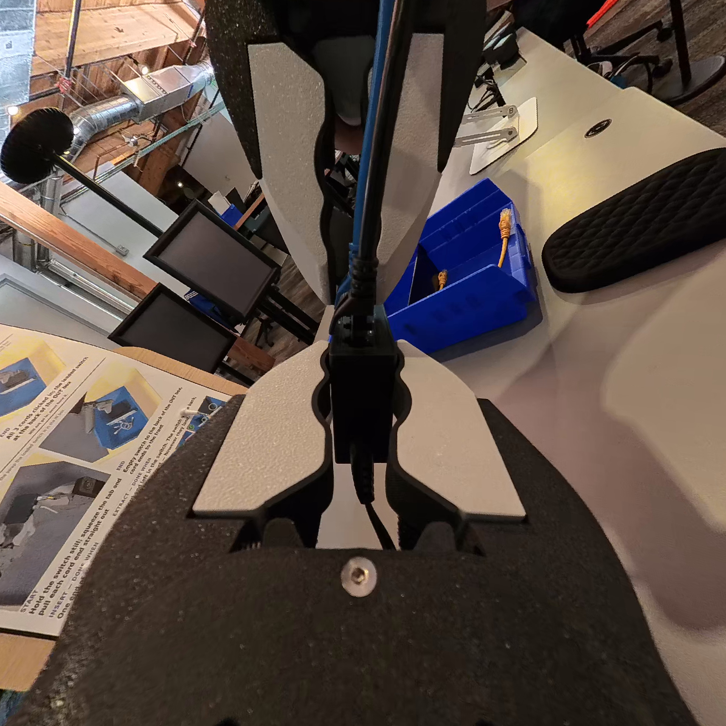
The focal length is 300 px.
The surface at (52,201) lies at roughly 302.4 cm from the camera.
A string stretched from the surface at (60,548) to the surface at (537,347) would measure 54.5 cm.
From where the picture was taken, the surface at (166,51) is about 471.3 cm away.
The surface at (60,548) lies at roughly 30.8 cm from the camera.
The surface at (340,502) is at a depth of 42.3 cm.
From the viewpoint of this photo, the surface at (509,465) is 7.4 cm away.
The distance separating the surface at (166,51) and the surface at (162,407) is roughly 706.7 cm.
